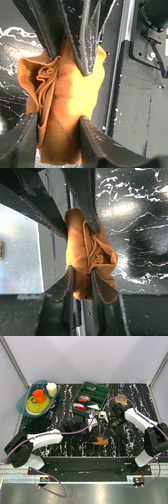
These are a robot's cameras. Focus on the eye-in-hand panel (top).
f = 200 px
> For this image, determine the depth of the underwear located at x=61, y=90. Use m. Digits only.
0.136
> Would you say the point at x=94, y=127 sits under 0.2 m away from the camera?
Yes
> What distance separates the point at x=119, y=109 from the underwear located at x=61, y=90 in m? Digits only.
0.195
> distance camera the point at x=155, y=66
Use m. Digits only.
0.364
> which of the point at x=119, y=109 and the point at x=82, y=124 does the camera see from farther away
point at x=119, y=109
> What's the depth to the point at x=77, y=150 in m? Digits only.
0.134
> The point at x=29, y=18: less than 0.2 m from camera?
Yes
